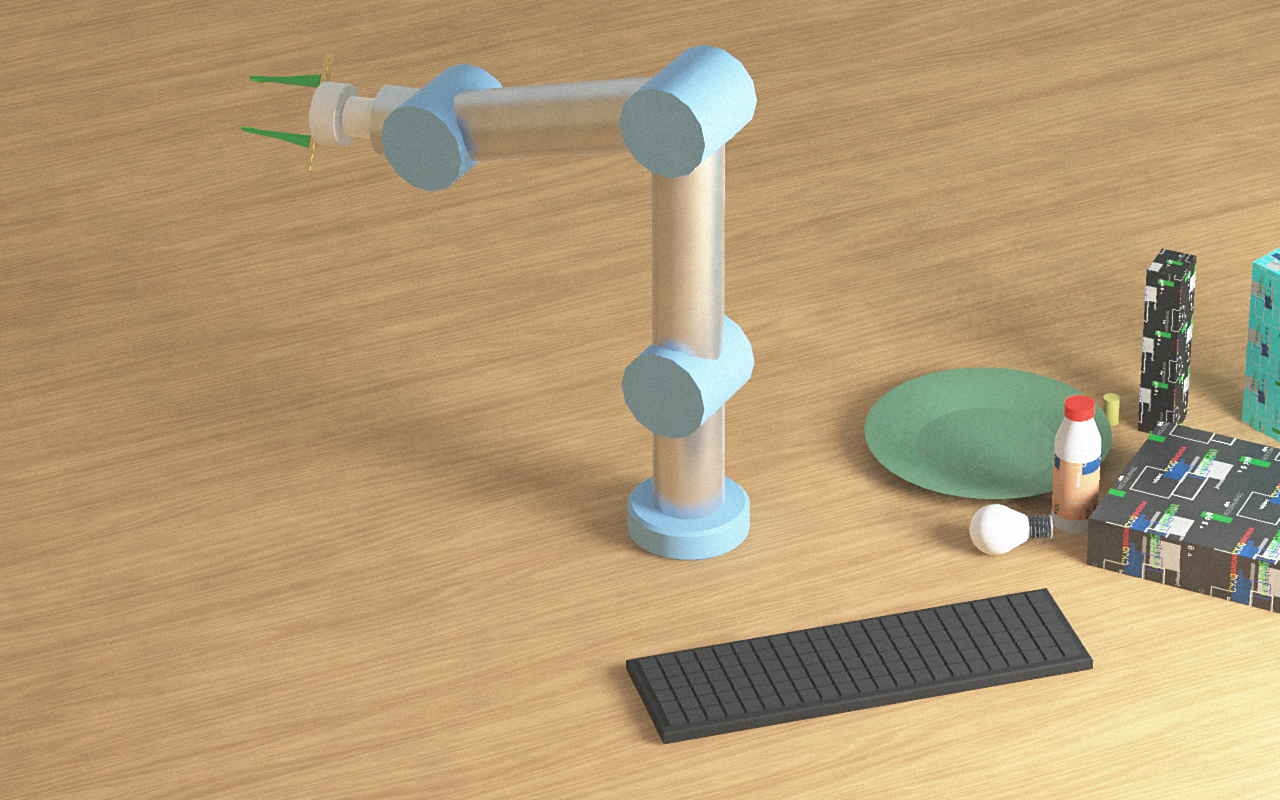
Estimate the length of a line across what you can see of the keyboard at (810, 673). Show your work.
Real span ~ 43.3 cm
Edges: (643, 702), (1071, 628)
Span in the image = sqrt((1071 - 643)**2 + (702 - 628)**2) = 434 px
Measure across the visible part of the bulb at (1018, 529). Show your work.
Real span ~ 8.4 cm
Edges: (970, 529), (1052, 529)
Span in the image = 1052 - 970 = 82 px
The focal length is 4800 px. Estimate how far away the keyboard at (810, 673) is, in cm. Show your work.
Depth = focal length * real span / span in the image = 4800 * 43.3 / 434 = 478.9 cm
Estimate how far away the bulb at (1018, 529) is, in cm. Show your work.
Depth = focal length * real span / span in the image = 4800 * 8.4 / 82 = 491.7 cm
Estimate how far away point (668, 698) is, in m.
4.594
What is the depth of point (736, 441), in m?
5.016
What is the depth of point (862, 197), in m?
5.455
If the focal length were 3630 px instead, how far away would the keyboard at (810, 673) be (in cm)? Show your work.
Depth = focal length * real span / span in the image = 3630 * 43.3 / 434 = 362.2 cm
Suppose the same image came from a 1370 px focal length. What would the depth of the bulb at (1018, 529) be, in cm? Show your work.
Depth = focal length * real span / span in the image = 1370 * 8.4 / 82 = 140.3 cm
